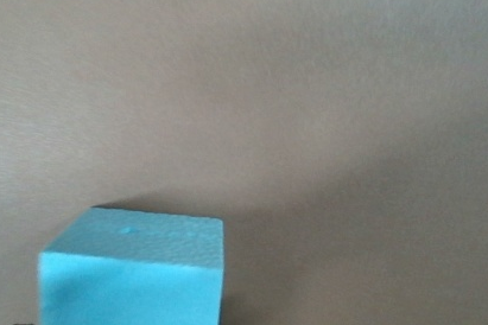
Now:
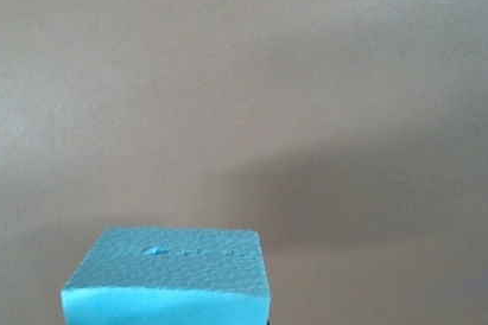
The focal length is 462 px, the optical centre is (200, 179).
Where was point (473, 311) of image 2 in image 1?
out of view
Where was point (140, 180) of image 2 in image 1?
[110, 199]
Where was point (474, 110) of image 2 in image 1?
out of view
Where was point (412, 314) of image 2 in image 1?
out of view
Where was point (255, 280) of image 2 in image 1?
moved
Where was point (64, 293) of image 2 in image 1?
moved
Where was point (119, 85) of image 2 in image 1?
[66, 61]
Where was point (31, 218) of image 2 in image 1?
out of view
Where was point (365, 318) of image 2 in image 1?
out of view
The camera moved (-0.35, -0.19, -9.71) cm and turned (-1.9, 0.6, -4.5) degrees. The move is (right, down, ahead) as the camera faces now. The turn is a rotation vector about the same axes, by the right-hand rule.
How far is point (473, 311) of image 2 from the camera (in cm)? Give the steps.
Match in image 1: out of view, so can't triangulate
Estimated depth ≈ 31.1 cm
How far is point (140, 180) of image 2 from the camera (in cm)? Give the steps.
Match in image 1: (110, 199)
Lens distortion: small
Without the rotation = (110, 199) rotated by (1.9, -0.6, 4.5) degrees = (104, 176)
Shift in x = 104 − 140 = -36 px
Pixels from centre = 104 − 200 = -96 px
Depth = (focal length × move right − pixels from centre × move ahead) / shift = (462 × (-0.35) − (-96) × (-9.71)) / (-36) = (-161.7 − 932.16) / (-36) = -1093.86 / (-36) = 30.4 cm
